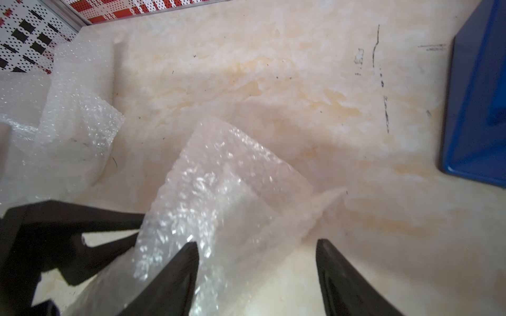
What's the distance between the gripper's fingertips and the bubble wrap at 60,115? No need to be exact. Say it as you would aloud. -> Thirty-five centimetres
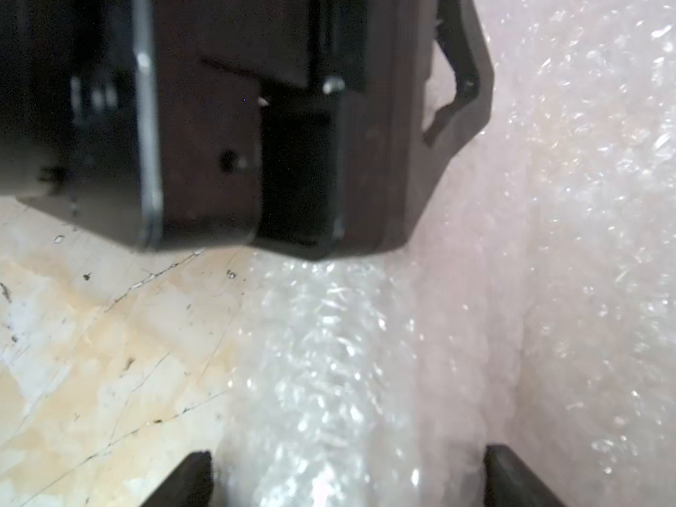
What's the distance between the gripper's fingertips and the bubble wrap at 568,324? No need to be exact. Say it as you would aloud. -> Eleven centimetres
